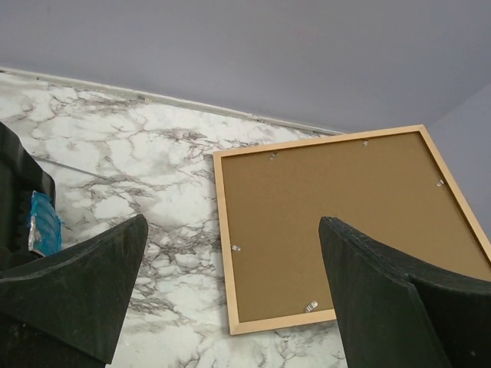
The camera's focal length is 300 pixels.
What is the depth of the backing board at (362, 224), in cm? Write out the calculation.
Real span ~ 43.4 cm
Edges: (222, 243), (470, 210)
Span in pixels = sqrt((470 - 222)**2 + (243 - 210)**2) = 250 px
Depth = focal length * real span / span in pixels = 300 * 43.4 / 250 = 52.1 cm
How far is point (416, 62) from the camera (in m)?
0.670
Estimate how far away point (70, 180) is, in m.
0.476
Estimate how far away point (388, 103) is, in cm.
78.2
